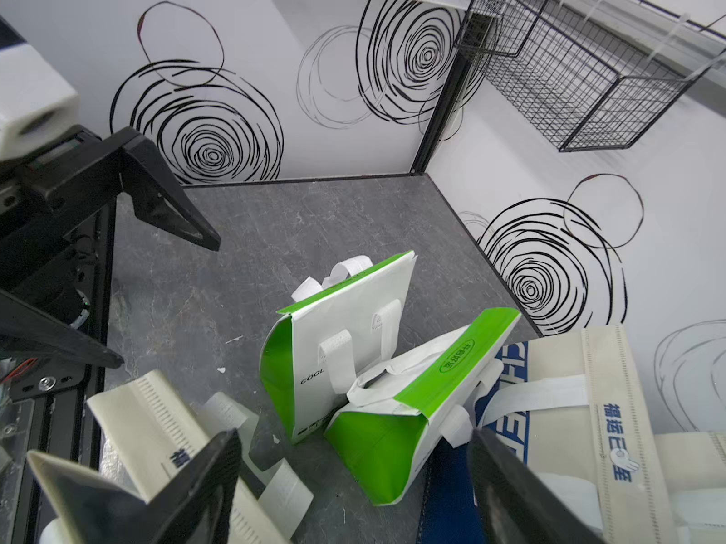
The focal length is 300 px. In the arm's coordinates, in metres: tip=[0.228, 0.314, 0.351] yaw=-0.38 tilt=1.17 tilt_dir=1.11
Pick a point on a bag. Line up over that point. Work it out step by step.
Bag: at (332, 335)
Where the gripper would land: (295, 517)
Error right in the picture ~ 0.003 m
Error up in the picture ~ 0.095 m
Picture right, in the arm's axes = (cos(yaw), sin(yaw)) = (cos(-0.38), sin(-0.38)) = (0.929, -0.371)
Picture up, in the arm's axes = (-sin(yaw), cos(yaw)) = (0.371, 0.929)
Move = error right * picture right + error up * picture up = 0.003 * (0.929, -0.371) + 0.095 * (0.371, 0.929) = (0.038, 0.087) m
Goal = tip + move = (0.228, 0.314) + (0.038, 0.087) = (0.266, 0.401) m
Distance to move = sqrt(0.038**2 + 0.087**2) = 0.095 m
Lined up to begin with (within 0.02 m)? 0.095 >= 0.02, so no
